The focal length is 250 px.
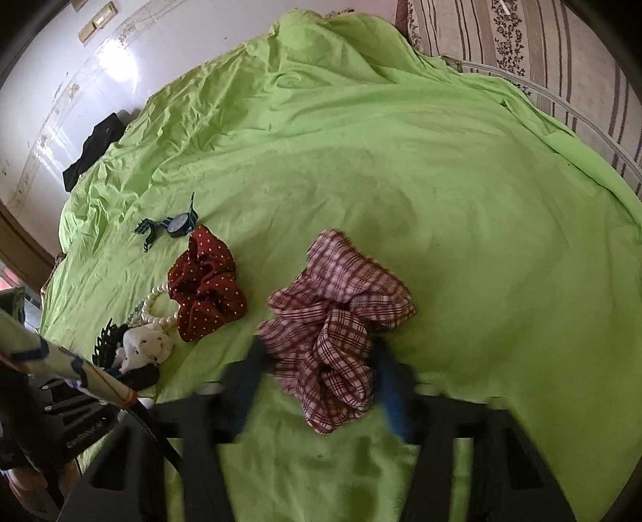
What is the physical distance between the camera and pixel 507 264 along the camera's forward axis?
0.110 meters

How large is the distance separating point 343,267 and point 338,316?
23 millimetres

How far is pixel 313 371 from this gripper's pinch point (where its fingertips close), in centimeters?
3.1

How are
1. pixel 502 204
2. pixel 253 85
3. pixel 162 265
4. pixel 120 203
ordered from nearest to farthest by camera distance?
pixel 502 204, pixel 162 265, pixel 253 85, pixel 120 203

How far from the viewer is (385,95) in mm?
231

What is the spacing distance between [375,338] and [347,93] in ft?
0.982

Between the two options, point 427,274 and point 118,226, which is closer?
point 427,274

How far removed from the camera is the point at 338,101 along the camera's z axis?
10.09 inches

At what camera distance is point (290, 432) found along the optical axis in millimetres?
113

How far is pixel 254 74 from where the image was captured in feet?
1.087

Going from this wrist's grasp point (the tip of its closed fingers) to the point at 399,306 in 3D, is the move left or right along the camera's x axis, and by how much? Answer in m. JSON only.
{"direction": "right", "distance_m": 0.038}

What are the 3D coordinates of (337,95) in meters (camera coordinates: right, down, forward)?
(0.027, -0.235, 0.257)

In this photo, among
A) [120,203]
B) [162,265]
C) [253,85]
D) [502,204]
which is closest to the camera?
[502,204]

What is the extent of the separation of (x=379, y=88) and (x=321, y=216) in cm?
20.6

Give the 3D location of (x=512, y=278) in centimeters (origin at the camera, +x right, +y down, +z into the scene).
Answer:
(10.9, 0.1, 10.5)

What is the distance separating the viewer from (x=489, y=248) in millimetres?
120

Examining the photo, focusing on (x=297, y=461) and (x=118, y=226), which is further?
(x=118, y=226)

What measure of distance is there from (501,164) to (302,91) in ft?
0.896

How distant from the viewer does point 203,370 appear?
6.13 inches

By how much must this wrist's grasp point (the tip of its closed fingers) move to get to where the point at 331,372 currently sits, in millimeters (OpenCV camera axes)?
(5, 4, -31)

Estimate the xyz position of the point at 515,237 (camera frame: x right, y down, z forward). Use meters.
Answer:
(0.122, -0.024, 0.114)

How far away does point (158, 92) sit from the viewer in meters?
0.340

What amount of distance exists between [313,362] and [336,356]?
1.1cm

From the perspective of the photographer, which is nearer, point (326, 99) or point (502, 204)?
point (502, 204)

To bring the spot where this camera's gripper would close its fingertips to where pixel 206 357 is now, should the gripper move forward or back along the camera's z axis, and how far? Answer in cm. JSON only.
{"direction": "forward", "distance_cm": 3.2}

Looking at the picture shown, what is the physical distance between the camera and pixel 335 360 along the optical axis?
3.83 inches

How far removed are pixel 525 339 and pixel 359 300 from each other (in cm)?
9.1
